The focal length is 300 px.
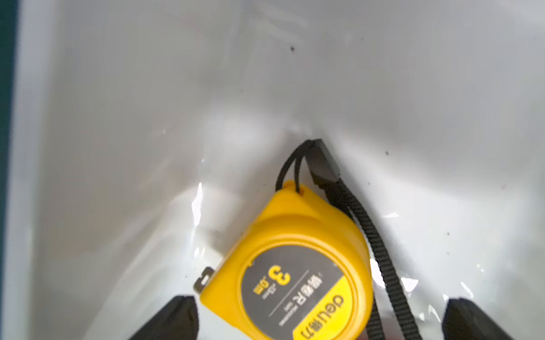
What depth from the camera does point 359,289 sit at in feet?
0.329

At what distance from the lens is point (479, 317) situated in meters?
0.078

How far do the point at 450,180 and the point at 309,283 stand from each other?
0.066m

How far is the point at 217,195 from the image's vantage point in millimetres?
132

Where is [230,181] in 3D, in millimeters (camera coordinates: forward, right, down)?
(129, -16, 4)

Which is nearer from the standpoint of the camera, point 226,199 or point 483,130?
point 483,130

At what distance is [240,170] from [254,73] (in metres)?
0.037

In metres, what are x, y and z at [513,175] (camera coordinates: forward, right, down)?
(0.107, 0.095, 0.002)

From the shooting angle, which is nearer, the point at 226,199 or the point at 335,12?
the point at 335,12

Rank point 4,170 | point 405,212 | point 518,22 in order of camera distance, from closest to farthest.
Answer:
point 518,22 < point 405,212 < point 4,170

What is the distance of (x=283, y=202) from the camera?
0.108 meters

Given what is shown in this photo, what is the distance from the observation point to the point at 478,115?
102 millimetres

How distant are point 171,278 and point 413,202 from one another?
110 millimetres

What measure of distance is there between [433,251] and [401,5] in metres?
0.093

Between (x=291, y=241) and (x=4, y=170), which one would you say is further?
(x=4, y=170)

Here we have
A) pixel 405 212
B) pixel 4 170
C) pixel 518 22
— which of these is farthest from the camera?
pixel 4 170

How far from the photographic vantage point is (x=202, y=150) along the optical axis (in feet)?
0.412

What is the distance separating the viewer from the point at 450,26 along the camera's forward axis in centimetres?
9.4

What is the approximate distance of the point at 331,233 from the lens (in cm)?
9.9

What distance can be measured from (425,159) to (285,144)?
0.055m

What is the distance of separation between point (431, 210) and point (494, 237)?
30 millimetres

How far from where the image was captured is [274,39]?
0.352 feet

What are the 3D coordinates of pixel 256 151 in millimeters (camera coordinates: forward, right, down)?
(123, -5, -7)
